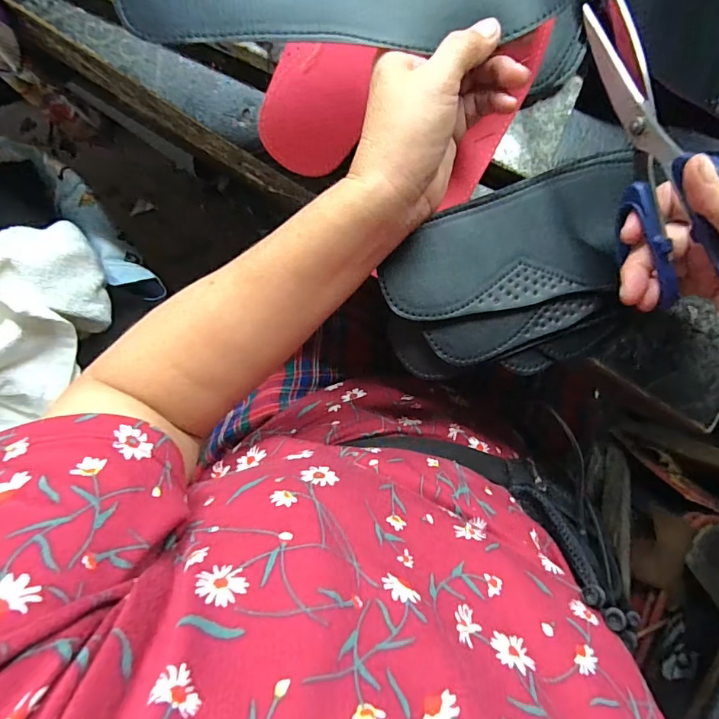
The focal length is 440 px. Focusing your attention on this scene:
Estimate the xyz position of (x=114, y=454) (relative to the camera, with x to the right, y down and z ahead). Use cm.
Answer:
(-10.7, 4.0, 21.2)

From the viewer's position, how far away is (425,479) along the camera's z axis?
1.003 ft

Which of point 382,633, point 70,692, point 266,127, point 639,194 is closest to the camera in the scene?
point 70,692

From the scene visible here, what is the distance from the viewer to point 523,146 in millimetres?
298

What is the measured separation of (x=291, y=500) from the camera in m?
0.233

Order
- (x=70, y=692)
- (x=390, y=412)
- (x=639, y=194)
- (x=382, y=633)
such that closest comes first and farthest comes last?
1. (x=70, y=692)
2. (x=382, y=633)
3. (x=639, y=194)
4. (x=390, y=412)

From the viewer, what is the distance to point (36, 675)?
0.450ft

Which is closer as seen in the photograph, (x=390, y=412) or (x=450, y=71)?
(x=450, y=71)

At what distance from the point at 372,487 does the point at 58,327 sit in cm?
32.2

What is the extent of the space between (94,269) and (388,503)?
0.354m

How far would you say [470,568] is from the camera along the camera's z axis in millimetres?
247

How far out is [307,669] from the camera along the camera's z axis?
0.164 metres

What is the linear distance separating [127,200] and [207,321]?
0.956m

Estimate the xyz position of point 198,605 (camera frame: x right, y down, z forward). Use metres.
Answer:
(-0.057, 0.088, 0.176)

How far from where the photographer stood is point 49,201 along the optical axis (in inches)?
21.22

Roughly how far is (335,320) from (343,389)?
3.94 inches

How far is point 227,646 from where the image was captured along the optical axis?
16.7 cm

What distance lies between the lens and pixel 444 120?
21.9 cm

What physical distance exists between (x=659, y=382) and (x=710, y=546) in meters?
0.628

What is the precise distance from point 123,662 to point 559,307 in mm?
297

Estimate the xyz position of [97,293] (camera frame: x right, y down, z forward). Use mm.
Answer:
(-244, -66, 436)

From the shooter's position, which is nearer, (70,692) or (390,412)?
(70,692)

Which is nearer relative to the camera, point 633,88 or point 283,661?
point 283,661
